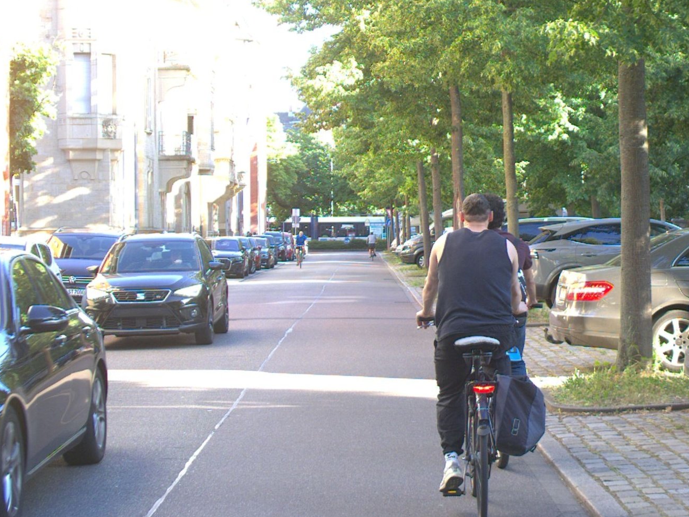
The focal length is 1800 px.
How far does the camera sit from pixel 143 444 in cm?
1325

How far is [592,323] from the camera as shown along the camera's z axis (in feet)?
59.4

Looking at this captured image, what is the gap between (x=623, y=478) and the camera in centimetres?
1107

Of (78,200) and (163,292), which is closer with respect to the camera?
(163,292)

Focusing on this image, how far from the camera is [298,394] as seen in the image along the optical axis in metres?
17.1

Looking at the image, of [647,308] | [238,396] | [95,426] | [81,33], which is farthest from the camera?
[81,33]

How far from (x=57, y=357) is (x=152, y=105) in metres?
56.0

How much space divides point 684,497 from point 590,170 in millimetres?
51086

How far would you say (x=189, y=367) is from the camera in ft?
67.9

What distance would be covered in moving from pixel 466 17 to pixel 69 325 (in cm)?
1645

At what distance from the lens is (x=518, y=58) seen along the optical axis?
28.2 meters

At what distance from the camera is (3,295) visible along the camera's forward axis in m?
11.0

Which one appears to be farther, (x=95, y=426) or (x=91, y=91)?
(x=91, y=91)

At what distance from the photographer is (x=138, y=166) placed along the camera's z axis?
2438 inches

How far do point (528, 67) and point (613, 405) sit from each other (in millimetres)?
11442

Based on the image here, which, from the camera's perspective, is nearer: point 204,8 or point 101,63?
point 101,63

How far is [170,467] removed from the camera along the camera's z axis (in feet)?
38.7

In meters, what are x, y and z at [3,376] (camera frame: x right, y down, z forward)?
(-1.72, 0.59, 9.14)

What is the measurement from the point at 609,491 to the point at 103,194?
49.6m

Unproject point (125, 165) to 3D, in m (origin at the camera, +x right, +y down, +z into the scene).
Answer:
(-7.18, -3.04, 59.22)

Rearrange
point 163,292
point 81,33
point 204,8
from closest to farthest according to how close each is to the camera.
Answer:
point 163,292, point 81,33, point 204,8

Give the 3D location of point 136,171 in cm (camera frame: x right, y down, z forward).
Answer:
(-707, -294, 6128)

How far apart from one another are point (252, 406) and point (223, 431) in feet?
6.27
